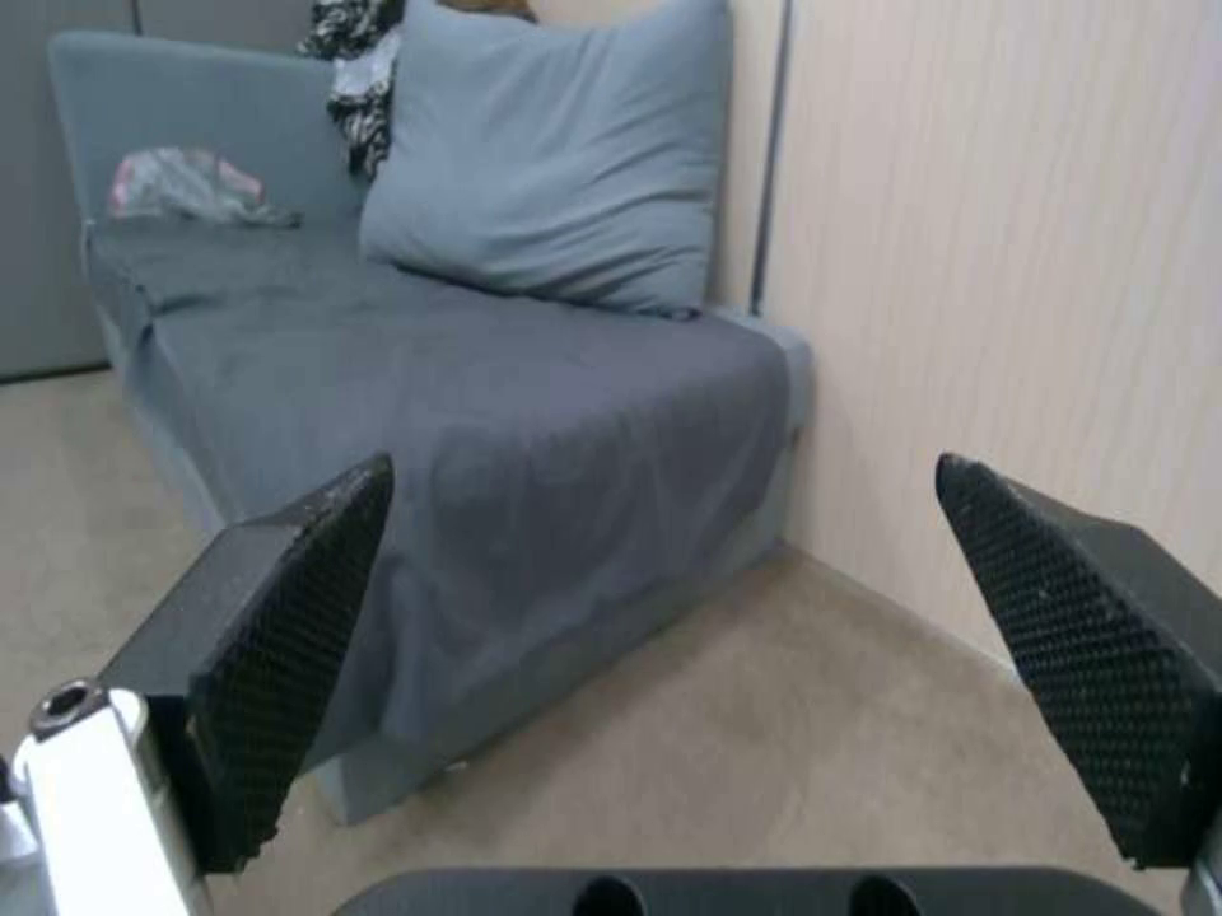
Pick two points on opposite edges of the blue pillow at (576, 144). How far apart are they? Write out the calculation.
Actual span ~ 60.1 cm
Endpoints: (392, 123), (722, 161)
Span in the image = sqrt((722 - 392)**2 + (161 - 123)**2) = 332 px
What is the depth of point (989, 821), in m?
0.654
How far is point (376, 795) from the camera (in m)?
0.604
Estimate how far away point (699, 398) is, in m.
0.771
